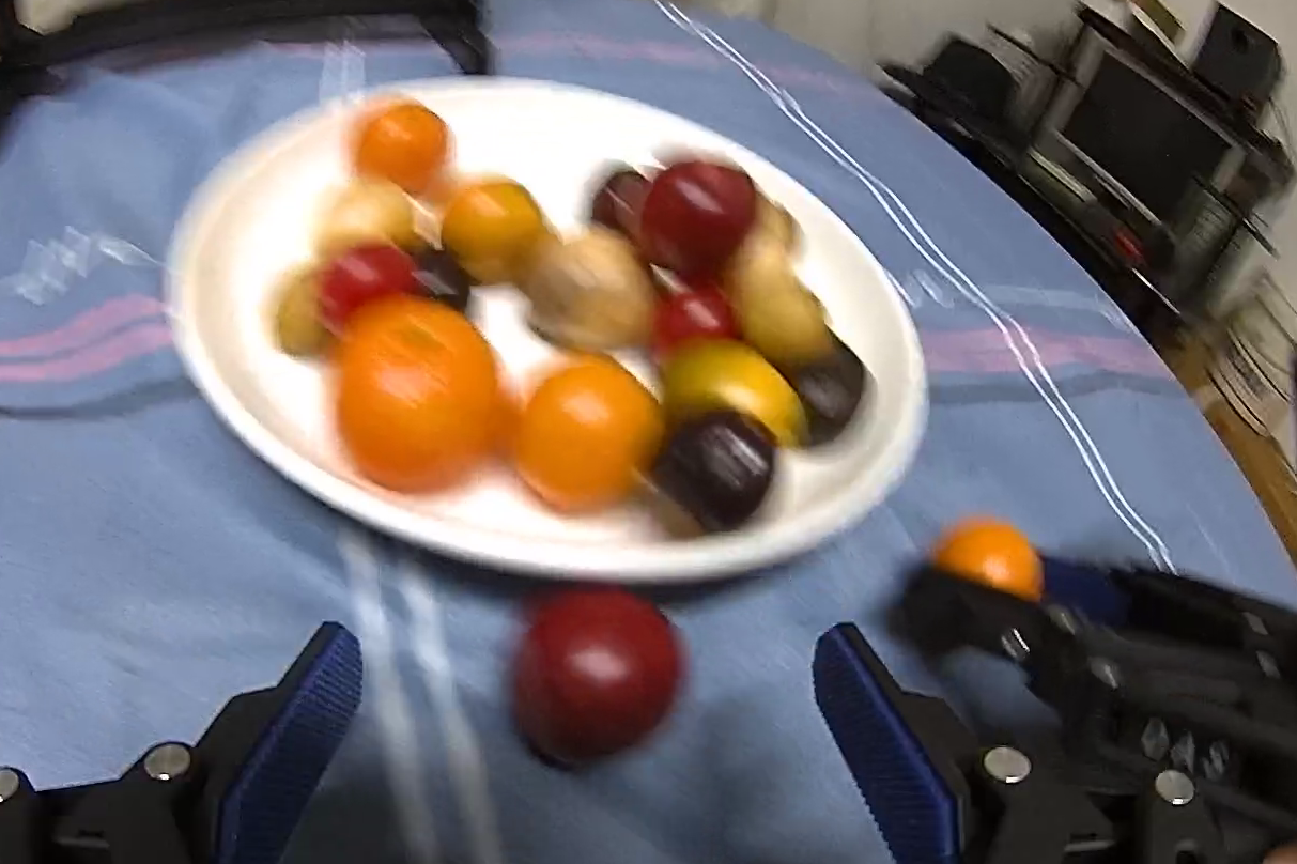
<question>Which vertical rule-of-thirds line is the white plate located at x=243, y=233 farther from: left or right?
Options: left | right</question>
<answer>right</answer>
<question>Would the white plate located at x=243, y=233 be cut away before the middle if you cropped the photo bit by bit from its left side?
Options: yes | no</question>
<answer>yes</answer>
